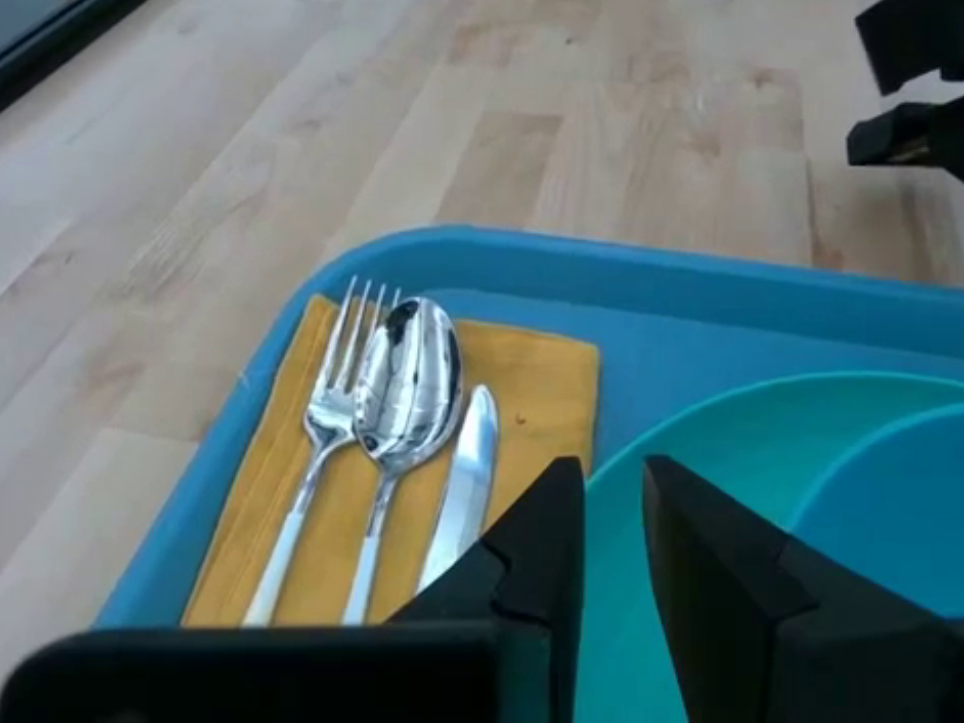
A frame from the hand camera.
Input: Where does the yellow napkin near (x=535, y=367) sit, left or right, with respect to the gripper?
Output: Left.
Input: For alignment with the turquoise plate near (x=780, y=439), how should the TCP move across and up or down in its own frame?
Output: 7.4 cm to the right and 5.1 cm down.
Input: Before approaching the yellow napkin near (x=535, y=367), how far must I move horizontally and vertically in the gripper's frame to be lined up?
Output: 1.4 cm to the left and 3.6 cm down.
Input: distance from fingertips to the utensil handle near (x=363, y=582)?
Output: 13.1 cm.
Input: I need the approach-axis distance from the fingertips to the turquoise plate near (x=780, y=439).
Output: 11.5 cm.
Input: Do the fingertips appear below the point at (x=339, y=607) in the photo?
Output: No.
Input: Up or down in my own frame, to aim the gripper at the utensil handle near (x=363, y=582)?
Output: Down.
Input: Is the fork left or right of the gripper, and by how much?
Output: 9.1 cm to the left.
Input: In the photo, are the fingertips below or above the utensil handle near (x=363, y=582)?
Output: Above.
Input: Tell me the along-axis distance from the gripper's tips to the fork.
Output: 12.7 cm.
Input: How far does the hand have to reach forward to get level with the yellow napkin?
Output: 14.8 cm.
